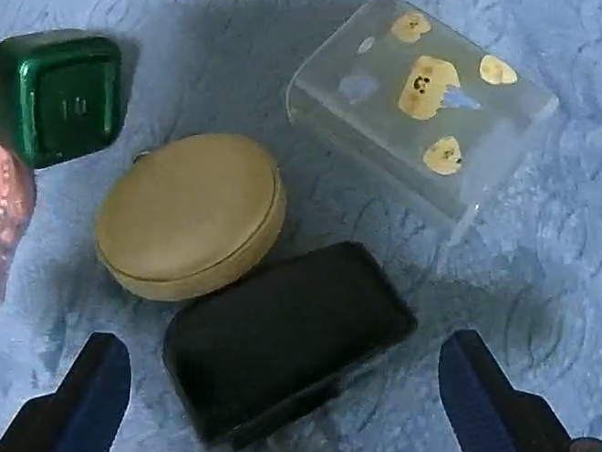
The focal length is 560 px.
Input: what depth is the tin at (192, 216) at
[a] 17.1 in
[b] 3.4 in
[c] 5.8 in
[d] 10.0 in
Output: c
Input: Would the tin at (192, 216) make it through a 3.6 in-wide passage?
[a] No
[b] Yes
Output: b
